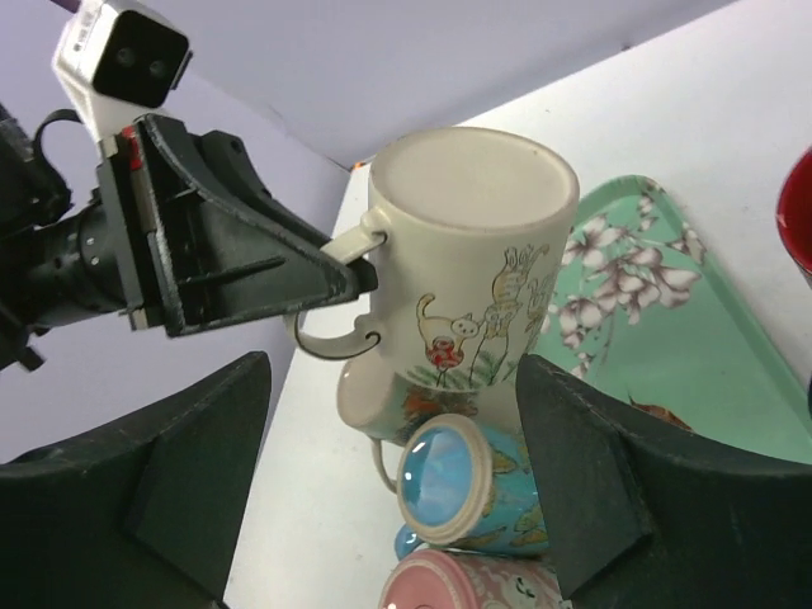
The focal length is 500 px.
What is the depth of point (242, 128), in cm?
81.2
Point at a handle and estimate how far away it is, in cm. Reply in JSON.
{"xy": [368, 235], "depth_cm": 22.1}
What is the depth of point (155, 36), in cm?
23.5
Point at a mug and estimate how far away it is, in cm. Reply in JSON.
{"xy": [466, 222], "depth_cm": 20.7}
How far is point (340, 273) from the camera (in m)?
0.213
